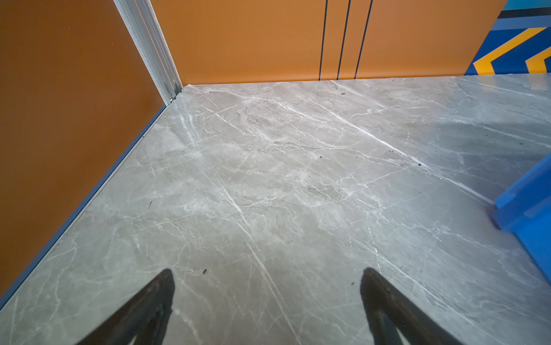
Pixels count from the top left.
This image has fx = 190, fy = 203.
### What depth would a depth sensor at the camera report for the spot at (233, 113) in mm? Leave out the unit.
338

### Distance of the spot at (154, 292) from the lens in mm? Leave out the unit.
77

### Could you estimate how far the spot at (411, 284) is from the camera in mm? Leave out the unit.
151

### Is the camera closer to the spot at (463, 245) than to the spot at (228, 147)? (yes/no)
Yes

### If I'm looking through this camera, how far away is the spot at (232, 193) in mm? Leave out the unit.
225

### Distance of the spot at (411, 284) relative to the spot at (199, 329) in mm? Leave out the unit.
166

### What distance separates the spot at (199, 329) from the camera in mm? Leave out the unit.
145

